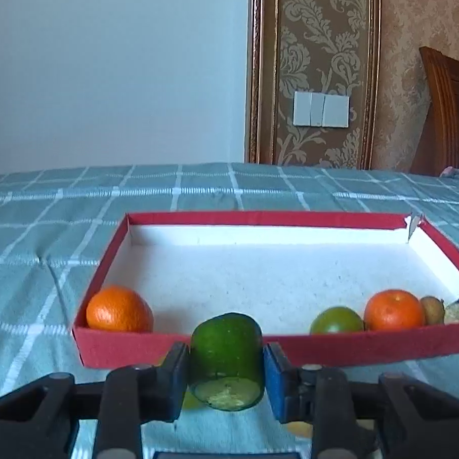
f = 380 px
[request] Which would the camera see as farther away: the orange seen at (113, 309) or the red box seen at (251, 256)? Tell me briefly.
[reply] The red box, by depth.
